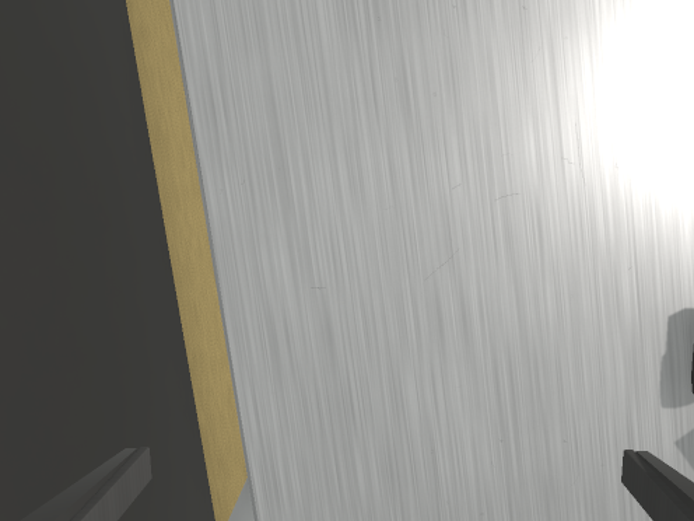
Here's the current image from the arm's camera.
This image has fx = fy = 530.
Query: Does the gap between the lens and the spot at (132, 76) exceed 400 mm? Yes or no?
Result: yes
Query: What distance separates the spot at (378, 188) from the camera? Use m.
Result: 0.202
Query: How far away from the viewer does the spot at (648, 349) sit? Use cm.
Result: 20.4
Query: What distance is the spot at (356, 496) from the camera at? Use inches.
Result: 8.4
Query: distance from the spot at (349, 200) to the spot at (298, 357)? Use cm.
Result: 6.5
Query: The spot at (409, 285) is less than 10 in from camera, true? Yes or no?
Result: yes
